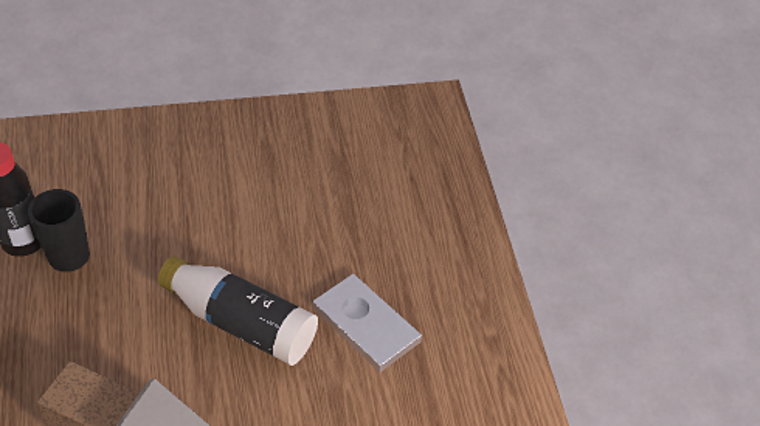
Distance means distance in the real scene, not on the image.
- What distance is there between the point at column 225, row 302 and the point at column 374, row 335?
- 5.2 inches.
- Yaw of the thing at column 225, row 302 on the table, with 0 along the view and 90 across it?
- 64 degrees.
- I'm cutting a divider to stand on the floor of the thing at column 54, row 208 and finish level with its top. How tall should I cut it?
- 2.5 inches.
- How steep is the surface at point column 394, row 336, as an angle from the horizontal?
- 0 degrees.
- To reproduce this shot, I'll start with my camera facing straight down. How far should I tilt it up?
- 42 degrees.
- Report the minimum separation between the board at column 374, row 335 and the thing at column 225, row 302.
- 0.7 inches.
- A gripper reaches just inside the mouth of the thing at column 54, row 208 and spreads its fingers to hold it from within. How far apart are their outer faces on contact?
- 1.5 inches.
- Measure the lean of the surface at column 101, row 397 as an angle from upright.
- 90 degrees.
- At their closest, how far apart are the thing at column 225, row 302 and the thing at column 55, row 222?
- 3.2 inches.
